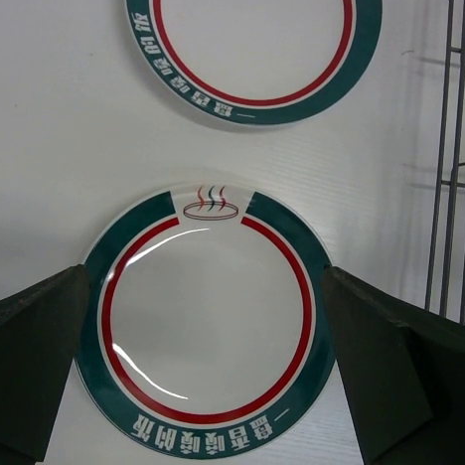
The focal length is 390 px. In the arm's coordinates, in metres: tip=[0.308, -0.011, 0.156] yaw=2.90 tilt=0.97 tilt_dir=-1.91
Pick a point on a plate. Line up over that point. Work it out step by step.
Plate: pixel (257, 57)
Going straight down, the gripper lands at: (183, 270)
Gap right in the picture ≈ 0.057 m
Gap up in the picture ≈ 0.166 m
Picture right, in the arm's axes = (cos(yaw), sin(yaw)) = (cos(2.90), sin(2.90)) = (-0.971, 0.239)
Picture up, in the arm's axes = (-sin(yaw), cos(yaw)) = (-0.239, -0.971)
Move = gap right × picture right + gap up × picture up = 0.057 × (-0.971, 0.239) + 0.166 × (-0.239, -0.971) = (-0.095, -0.148) m
New position = tip + move = (0.308, -0.011) + (-0.095, -0.148) = (0.213, -0.159) m
Distance to move = √((-0.095)² + (-0.148)²) = 0.176 m
Lined up before the move (within 0.02 m)? 0.176 ≥ 0.02, so no
